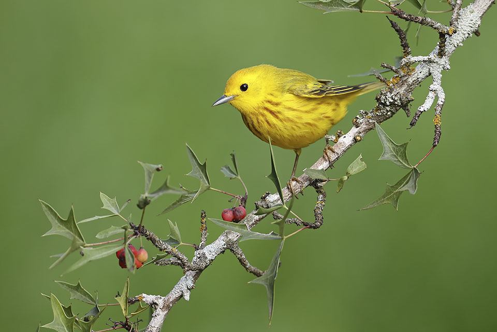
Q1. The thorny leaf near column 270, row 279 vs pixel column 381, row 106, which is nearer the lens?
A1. The thorny leaf near column 270, row 279

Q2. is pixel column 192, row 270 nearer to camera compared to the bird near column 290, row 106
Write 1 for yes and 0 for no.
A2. 1

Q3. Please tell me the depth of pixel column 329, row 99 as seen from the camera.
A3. 50.2 centimeters

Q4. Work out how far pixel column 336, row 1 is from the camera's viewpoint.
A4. 40.1 centimeters

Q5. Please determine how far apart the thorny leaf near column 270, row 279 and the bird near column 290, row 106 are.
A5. 16.2 centimeters

